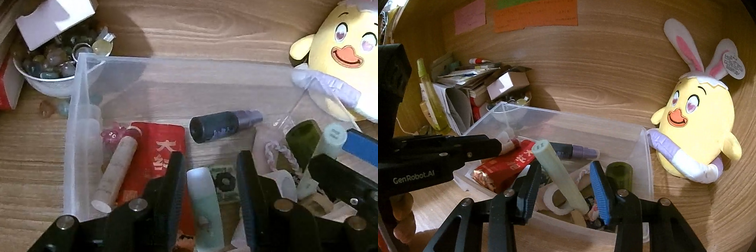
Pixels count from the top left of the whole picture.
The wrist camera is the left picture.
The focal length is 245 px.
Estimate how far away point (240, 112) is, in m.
0.26
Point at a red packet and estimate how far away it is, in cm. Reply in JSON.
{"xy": [158, 162], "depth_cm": 20.1}
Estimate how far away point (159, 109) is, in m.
0.24
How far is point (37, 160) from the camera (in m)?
0.17
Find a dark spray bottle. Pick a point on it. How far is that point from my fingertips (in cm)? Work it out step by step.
Where the fingertips would meet: pixel (212, 161), depth ≈ 13.1 cm
Dark spray bottle: pixel (221, 125), depth ≈ 23.6 cm
Ahead = object depth − fingertip depth = 23.6 − 13.1 = 10.5 cm
Right of the fingertips ≈ 0.9 cm
Down from the fingertips ≈ -0.8 cm
Straight-line distance = √(ahead² + right² + down²) = √(10.5² + 0.9² + (-0.8)²) = 10.6 cm
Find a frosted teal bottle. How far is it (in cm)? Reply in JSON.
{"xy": [207, 210], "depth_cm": 17.3}
